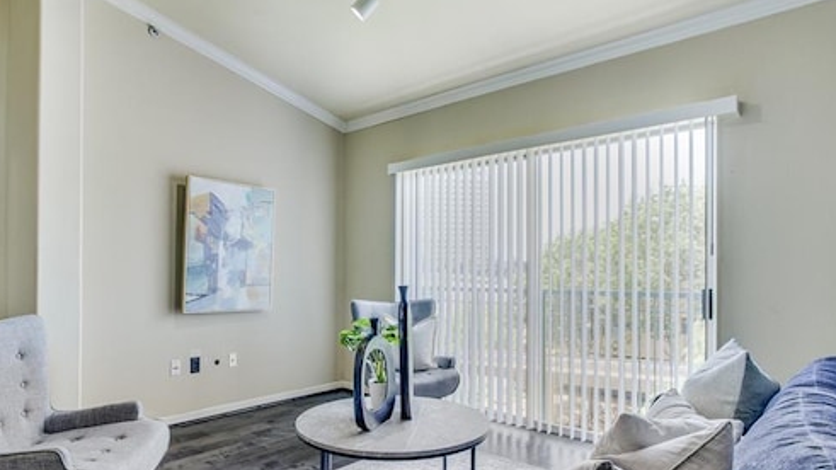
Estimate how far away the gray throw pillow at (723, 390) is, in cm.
163.4
